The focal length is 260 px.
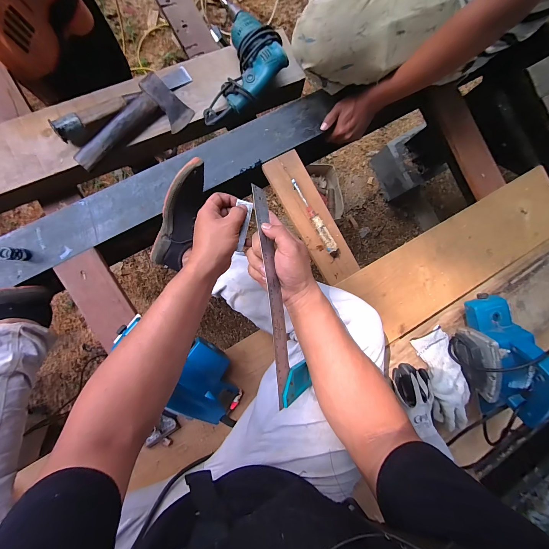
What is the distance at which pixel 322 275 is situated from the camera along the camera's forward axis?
2.091ft

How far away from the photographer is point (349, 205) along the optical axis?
165.4cm

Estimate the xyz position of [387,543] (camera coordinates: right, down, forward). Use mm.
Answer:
(87, 207, 200)

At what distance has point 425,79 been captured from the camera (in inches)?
21.93

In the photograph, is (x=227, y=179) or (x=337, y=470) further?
(x=227, y=179)

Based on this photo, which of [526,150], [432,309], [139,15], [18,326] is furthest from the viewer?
[139,15]

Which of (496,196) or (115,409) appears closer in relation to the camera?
(115,409)

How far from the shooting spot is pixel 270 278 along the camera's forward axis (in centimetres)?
35.4

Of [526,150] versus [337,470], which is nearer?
[337,470]

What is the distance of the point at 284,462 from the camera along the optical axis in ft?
1.303

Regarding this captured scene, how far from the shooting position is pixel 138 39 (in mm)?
1532

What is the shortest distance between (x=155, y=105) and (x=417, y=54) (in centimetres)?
56.4

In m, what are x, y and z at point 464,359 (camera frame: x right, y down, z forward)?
(0.419, 0.187, 0.576)

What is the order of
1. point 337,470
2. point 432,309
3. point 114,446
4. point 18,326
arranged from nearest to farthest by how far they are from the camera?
point 114,446, point 337,470, point 18,326, point 432,309

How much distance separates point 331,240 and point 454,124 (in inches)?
19.72

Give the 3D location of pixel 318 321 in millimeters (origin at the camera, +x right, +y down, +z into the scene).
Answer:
(61, 65, 363)

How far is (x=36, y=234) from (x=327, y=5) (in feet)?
2.368

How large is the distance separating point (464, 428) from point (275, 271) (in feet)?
1.913

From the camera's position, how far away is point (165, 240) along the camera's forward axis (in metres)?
0.562

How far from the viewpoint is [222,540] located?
229 mm

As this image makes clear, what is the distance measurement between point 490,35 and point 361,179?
4.041 feet

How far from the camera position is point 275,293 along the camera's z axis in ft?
1.173

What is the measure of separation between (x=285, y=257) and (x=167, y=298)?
15.9 centimetres
